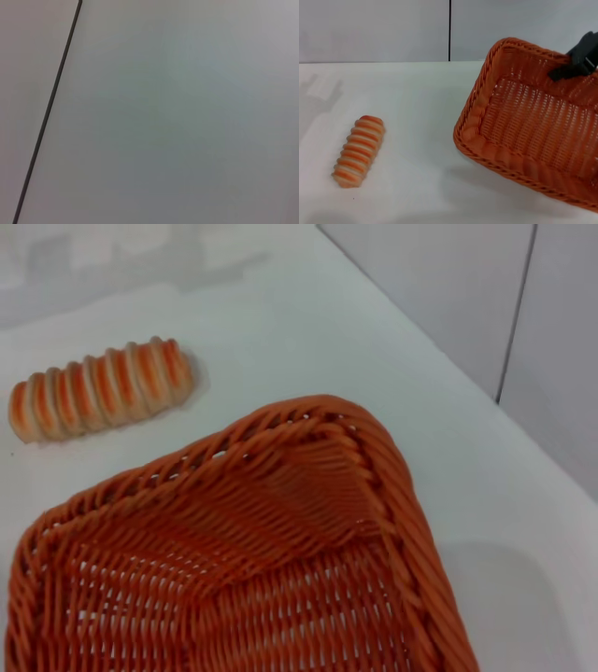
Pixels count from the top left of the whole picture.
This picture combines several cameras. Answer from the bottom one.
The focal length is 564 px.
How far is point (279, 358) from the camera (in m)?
0.47
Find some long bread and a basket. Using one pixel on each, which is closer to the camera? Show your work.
Long bread: at (98, 390), depth ≈ 41.6 cm
Basket: at (243, 569), depth ≈ 34.3 cm
Comparison: 34.3 < 41.6
Closer: basket
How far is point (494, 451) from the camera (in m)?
0.39
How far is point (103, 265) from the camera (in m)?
0.56
